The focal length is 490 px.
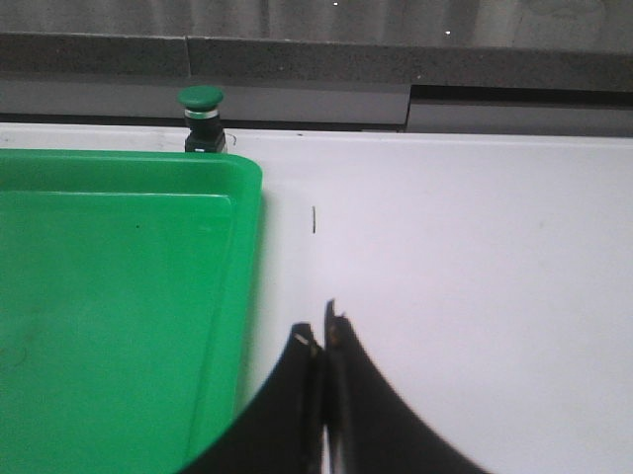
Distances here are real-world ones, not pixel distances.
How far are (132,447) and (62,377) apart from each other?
0.201 ft

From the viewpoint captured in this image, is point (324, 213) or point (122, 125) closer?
point (324, 213)

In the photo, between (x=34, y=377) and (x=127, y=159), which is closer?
(x=34, y=377)

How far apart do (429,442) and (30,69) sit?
21.13 inches

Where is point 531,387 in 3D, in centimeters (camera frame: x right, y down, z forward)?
(12.1, 9.0, 27.2)

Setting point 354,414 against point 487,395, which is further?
point 487,395

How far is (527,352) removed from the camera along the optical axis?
0.29 m

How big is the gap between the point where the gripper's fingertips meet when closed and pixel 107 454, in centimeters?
17.0

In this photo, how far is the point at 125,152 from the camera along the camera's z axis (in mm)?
406

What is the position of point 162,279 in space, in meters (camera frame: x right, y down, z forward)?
(-0.101, 0.036, 0.327)

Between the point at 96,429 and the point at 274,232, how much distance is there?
18.3 cm

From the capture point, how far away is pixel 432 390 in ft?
0.88

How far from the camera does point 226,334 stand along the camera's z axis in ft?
0.85

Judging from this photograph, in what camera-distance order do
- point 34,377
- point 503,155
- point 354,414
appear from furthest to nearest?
point 503,155 → point 34,377 → point 354,414

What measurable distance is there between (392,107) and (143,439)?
1.315ft

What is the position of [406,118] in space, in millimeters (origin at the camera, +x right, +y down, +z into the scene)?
(102, -116, 531)

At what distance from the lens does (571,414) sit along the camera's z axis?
0.850 ft

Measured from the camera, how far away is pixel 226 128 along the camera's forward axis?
0.52 m

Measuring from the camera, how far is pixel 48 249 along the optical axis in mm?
349

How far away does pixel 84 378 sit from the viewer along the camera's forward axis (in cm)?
26.4

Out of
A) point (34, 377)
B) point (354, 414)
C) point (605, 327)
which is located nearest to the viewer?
point (354, 414)

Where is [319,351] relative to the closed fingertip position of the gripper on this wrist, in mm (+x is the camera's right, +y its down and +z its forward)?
(-2, -7, -20)

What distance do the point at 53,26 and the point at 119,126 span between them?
0.354 feet

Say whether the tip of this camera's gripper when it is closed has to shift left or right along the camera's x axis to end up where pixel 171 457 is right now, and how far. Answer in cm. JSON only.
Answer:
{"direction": "left", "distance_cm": 7.0}

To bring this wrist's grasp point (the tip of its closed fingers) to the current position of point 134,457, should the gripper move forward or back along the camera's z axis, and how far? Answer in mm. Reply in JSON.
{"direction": "forward", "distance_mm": 114}

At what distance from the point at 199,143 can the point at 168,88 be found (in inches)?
4.74

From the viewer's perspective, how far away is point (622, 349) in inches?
11.65
